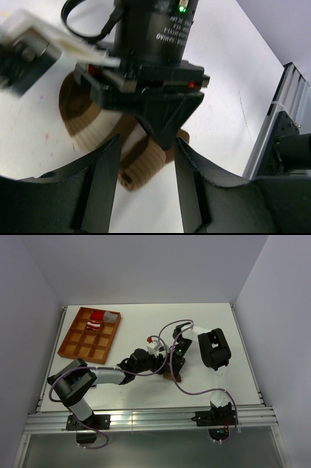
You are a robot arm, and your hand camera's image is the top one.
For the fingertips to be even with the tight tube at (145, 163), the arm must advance 8 mm.
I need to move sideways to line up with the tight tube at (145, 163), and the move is 4 mm to the left.
